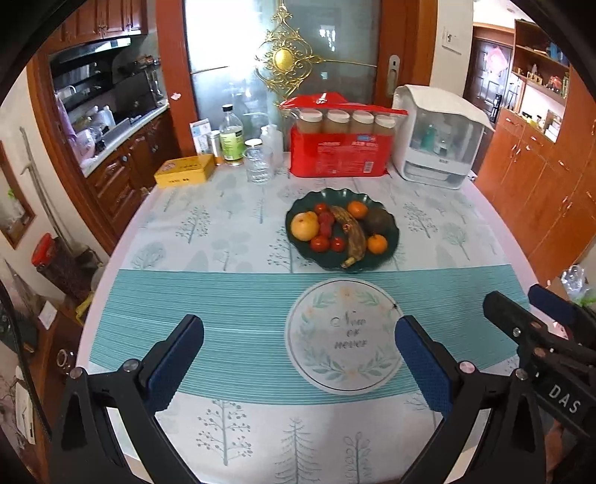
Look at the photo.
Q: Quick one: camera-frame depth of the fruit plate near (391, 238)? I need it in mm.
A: 440 millimeters, roughly.
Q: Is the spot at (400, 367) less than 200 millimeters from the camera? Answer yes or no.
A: No.
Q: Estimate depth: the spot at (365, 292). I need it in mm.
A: 389 millimeters or so.
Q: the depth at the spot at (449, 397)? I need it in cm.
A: Maybe 5.4 centimeters.
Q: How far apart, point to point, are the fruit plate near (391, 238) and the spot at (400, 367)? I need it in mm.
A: Just about 252 millimeters.
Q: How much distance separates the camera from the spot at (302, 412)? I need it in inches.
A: Its depth is about 10.4 inches.
